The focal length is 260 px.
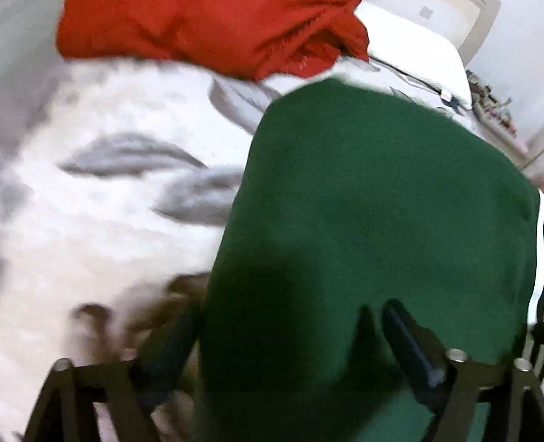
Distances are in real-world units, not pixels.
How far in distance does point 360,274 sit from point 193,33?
1.389ft

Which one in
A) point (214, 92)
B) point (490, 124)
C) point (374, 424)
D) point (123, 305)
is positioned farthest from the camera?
point (490, 124)

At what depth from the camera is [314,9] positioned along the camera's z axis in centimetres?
37.5

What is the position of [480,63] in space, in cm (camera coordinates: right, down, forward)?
(84.6, -67.6, 65.9)

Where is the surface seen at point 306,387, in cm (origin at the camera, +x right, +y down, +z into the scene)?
(1.2, 6.3, 8.3)

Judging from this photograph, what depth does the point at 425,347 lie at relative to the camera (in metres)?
0.065

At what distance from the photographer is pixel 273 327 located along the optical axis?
9.0 cm

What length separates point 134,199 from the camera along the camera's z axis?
23.7 centimetres

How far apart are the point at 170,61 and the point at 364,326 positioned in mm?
453

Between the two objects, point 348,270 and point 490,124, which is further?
point 490,124

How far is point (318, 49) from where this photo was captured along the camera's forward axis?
442mm

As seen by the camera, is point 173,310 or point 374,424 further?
point 173,310

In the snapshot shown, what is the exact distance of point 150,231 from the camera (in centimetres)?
22.7

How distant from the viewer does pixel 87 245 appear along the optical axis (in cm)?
20.3

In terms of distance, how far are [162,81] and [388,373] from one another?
16.47 inches

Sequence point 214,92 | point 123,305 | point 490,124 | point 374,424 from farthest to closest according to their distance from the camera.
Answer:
point 490,124 > point 214,92 > point 123,305 > point 374,424

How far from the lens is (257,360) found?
3.35 inches

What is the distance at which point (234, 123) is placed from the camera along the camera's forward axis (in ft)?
1.026

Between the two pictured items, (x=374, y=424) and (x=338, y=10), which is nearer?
(x=374, y=424)

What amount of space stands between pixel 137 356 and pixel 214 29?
16.75 inches

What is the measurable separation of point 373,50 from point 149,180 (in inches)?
25.55

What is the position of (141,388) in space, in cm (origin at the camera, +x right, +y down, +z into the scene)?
(-3.8, 4.6, 5.5)

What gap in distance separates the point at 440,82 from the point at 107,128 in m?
0.807
